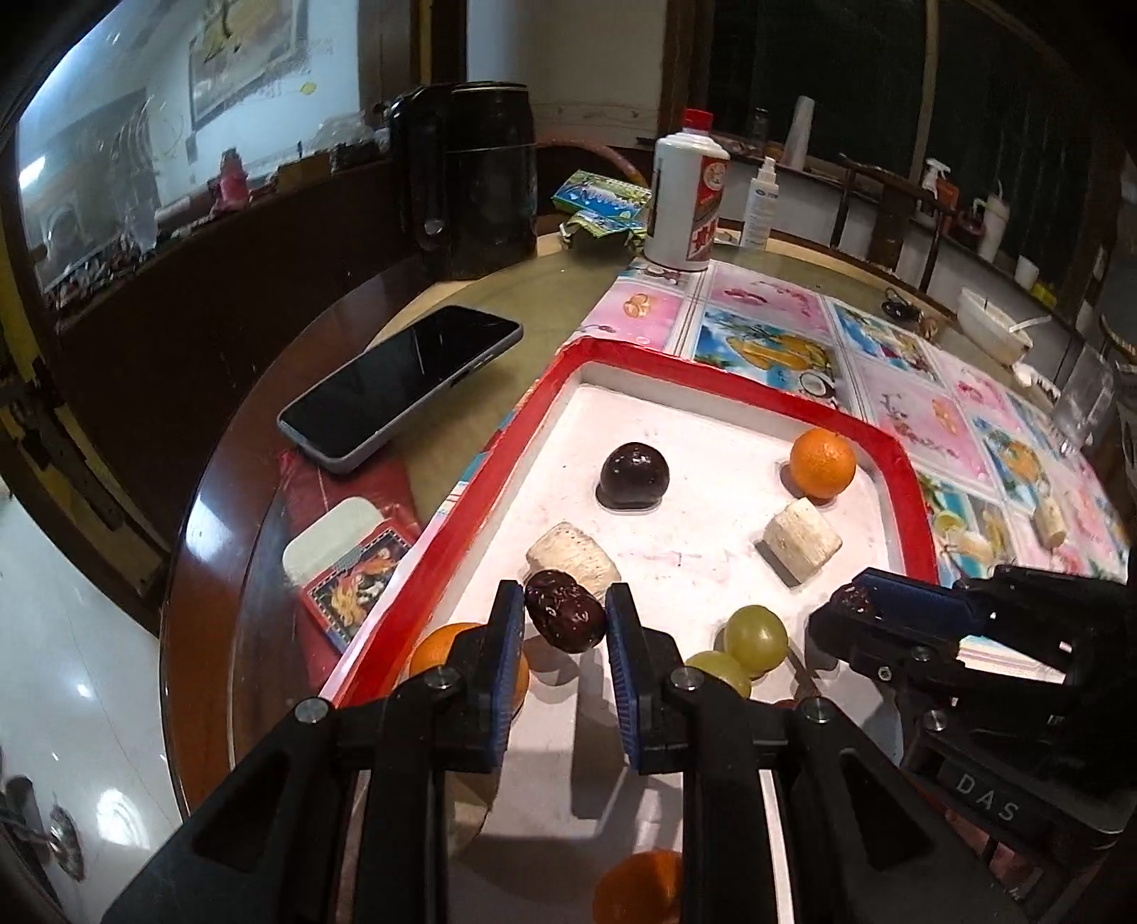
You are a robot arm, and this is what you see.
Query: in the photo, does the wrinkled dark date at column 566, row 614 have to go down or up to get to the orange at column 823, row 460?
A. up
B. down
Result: A
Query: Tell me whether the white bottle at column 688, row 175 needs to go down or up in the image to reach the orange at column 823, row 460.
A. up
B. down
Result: B
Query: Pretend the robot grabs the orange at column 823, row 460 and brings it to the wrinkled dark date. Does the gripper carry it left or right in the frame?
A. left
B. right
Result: A
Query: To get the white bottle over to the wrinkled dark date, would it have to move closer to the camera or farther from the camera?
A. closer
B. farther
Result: A
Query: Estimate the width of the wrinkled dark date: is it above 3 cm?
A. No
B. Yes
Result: A
